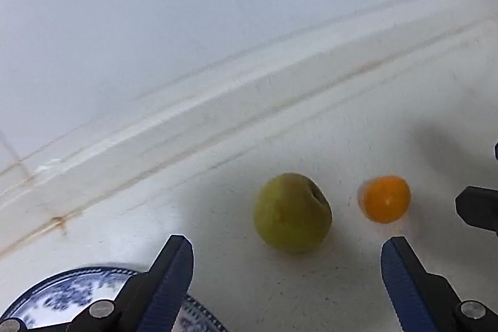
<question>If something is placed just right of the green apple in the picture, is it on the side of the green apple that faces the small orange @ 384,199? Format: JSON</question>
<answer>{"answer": "yes"}</answer>
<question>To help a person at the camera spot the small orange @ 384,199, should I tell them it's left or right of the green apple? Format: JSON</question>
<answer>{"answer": "right"}</answer>
